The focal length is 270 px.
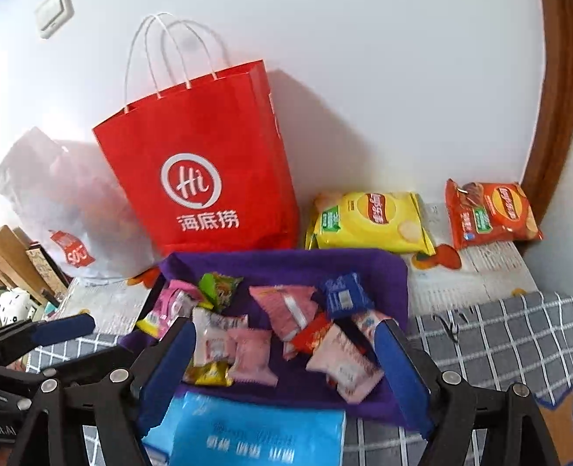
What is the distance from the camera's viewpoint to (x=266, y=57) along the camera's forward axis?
310 millimetres

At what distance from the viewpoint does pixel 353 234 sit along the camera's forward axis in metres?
0.369

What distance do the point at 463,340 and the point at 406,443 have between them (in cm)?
13.7

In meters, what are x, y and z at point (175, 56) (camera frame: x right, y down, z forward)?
(-0.157, -0.256, 0.302)

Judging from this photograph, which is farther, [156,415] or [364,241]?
[364,241]

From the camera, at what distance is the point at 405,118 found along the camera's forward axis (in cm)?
35.2

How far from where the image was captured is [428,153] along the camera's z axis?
0.383m

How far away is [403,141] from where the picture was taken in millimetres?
378

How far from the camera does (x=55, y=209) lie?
0.295 metres

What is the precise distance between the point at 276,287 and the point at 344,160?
22.8cm

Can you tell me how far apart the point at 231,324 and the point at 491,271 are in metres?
0.380

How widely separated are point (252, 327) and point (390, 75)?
1.278 feet

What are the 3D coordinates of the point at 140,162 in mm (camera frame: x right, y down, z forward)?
(-189, -95, 306)

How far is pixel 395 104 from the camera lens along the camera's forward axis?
0.340m

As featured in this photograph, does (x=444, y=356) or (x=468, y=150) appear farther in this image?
(x=468, y=150)

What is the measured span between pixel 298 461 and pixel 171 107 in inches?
14.25

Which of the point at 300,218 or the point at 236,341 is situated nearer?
the point at 236,341

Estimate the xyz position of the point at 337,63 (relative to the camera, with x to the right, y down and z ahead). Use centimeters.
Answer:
(6.9, -23.1, 31.0)

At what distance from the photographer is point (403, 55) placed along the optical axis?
0.287 metres

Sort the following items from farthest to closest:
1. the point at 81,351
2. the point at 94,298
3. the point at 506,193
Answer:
the point at 94,298 → the point at 506,193 → the point at 81,351

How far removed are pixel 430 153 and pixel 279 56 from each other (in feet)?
0.909

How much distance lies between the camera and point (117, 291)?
41.7 cm

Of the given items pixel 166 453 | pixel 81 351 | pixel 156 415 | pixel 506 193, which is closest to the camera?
pixel 156 415
